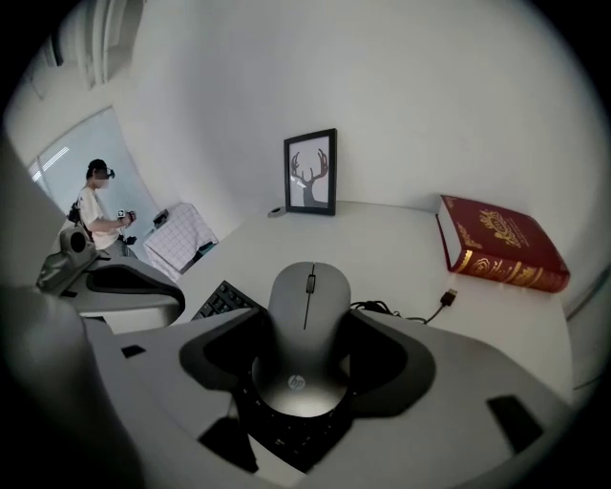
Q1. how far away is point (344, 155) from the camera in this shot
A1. 30.7 cm

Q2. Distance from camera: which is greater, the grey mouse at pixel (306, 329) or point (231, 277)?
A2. point (231, 277)

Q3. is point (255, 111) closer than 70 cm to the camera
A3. yes

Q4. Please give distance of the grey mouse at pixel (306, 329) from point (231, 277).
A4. 23.3 cm

